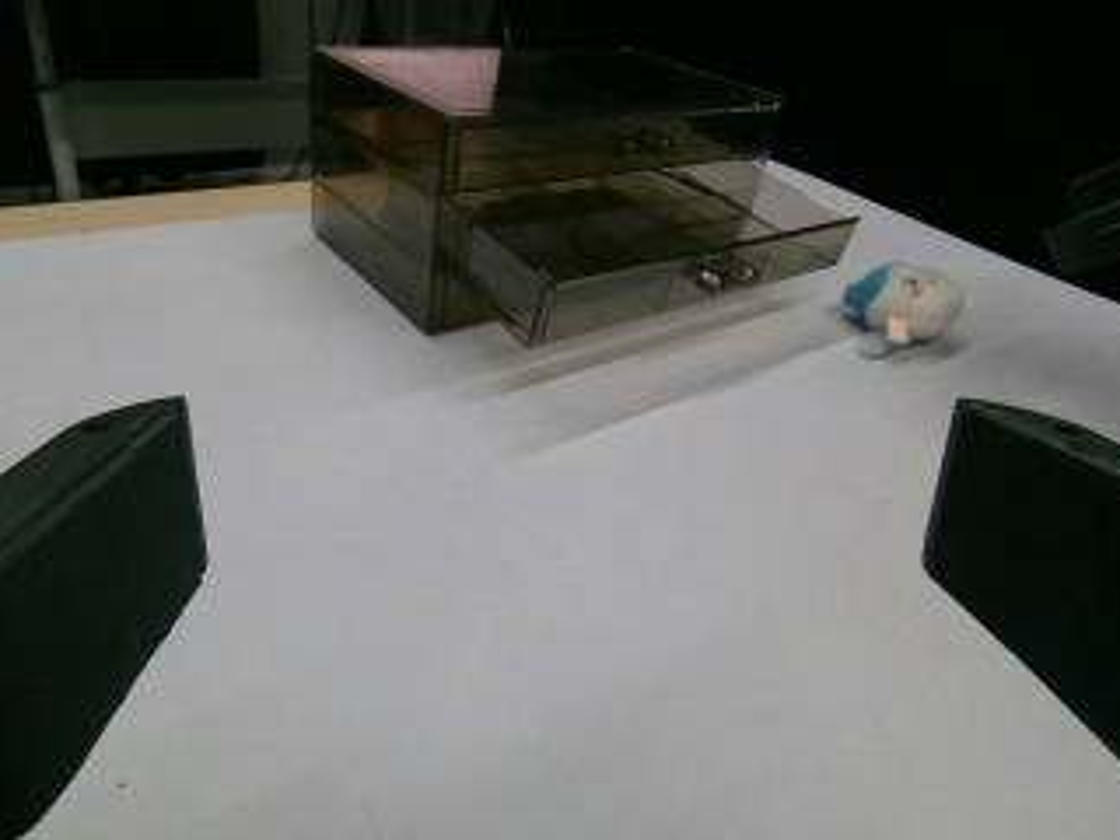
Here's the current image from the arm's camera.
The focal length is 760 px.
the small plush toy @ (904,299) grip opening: 0.062m
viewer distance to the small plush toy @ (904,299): 0.425m
